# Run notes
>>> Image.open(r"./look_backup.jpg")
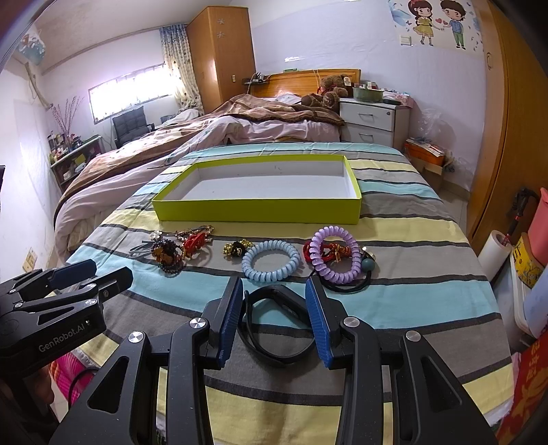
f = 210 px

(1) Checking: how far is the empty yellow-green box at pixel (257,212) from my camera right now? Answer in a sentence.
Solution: From the look of it, the empty yellow-green box at pixel (257,212) is 0.245 m from the camera.
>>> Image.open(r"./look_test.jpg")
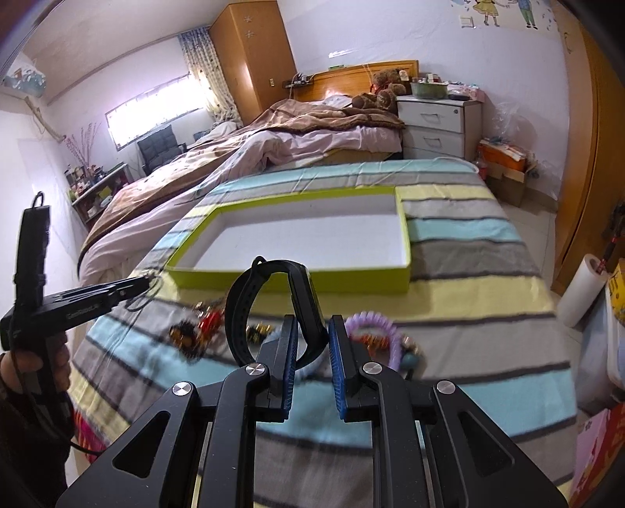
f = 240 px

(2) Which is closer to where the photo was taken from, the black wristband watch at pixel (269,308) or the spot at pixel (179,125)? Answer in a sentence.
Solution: Between the black wristband watch at pixel (269,308) and the spot at pixel (179,125), the one closer to the camera is the black wristband watch at pixel (269,308).
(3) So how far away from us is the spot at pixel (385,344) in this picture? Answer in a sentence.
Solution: The spot at pixel (385,344) is at a depth of 0.162 m.
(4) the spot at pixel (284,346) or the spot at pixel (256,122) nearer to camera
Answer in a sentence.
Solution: Between the spot at pixel (256,122) and the spot at pixel (284,346), the nearer to the camera turns out to be the spot at pixel (284,346).
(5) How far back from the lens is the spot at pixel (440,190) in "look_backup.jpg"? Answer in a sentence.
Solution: The distance from the camera to the spot at pixel (440,190) in "look_backup.jpg" is 1.208 m.
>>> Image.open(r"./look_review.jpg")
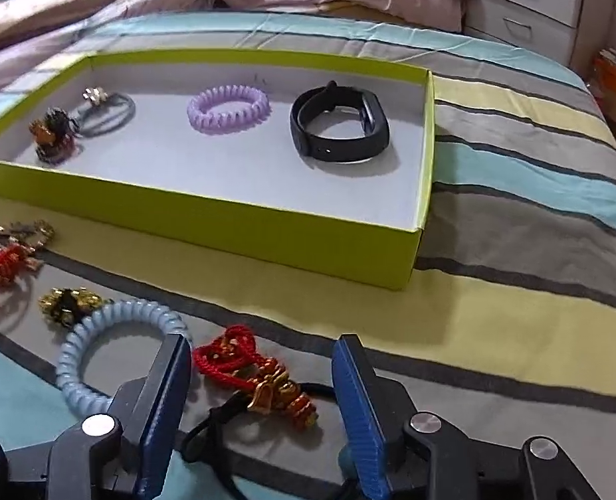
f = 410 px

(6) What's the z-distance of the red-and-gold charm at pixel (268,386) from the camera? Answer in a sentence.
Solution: Seen from the camera, the red-and-gold charm at pixel (268,386) lies at a depth of 0.121 m.
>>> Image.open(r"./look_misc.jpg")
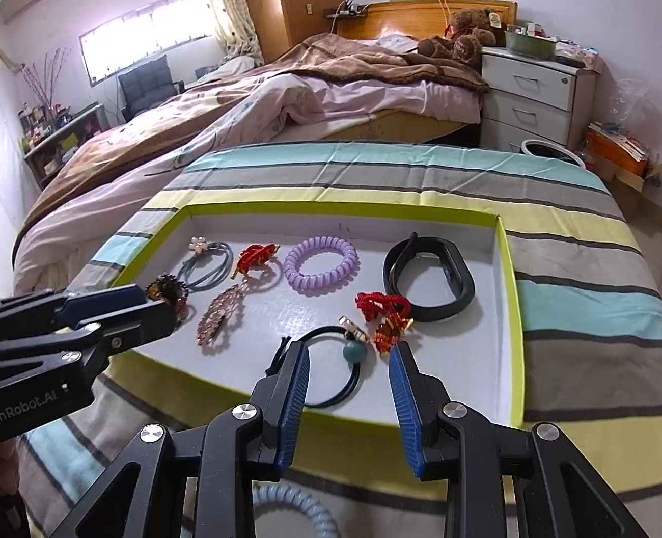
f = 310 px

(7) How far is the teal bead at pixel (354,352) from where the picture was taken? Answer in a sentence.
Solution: The distance between the lens and the teal bead at pixel (354,352) is 0.164 m.
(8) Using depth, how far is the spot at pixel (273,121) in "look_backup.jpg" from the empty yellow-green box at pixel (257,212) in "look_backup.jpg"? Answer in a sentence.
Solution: The Euclidean distance from the spot at pixel (273,121) in "look_backup.jpg" to the empty yellow-green box at pixel (257,212) in "look_backup.jpg" measures 1.030 m.
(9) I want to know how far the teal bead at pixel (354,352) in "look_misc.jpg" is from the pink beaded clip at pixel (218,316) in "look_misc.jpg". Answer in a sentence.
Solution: The straight-line distance between the teal bead at pixel (354,352) in "look_misc.jpg" and the pink beaded clip at pixel (218,316) in "look_misc.jpg" is 0.102 m.
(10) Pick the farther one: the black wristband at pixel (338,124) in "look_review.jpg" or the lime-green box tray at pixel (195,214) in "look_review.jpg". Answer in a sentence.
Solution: Between the lime-green box tray at pixel (195,214) in "look_review.jpg" and the black wristband at pixel (338,124) in "look_review.jpg", the one that lies farther from the camera is the black wristband.
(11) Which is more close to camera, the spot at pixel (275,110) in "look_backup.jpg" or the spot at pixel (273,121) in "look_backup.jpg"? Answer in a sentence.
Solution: Looking at the spot at pixel (275,110) in "look_backup.jpg" and the spot at pixel (273,121) in "look_backup.jpg", the camera sits closer to the spot at pixel (273,121) in "look_backup.jpg".
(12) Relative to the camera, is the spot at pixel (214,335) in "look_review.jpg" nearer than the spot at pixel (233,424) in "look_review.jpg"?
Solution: No
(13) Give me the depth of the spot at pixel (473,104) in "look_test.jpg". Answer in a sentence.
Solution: Looking through the camera, the spot at pixel (473,104) in "look_test.jpg" is about 0.862 m away.
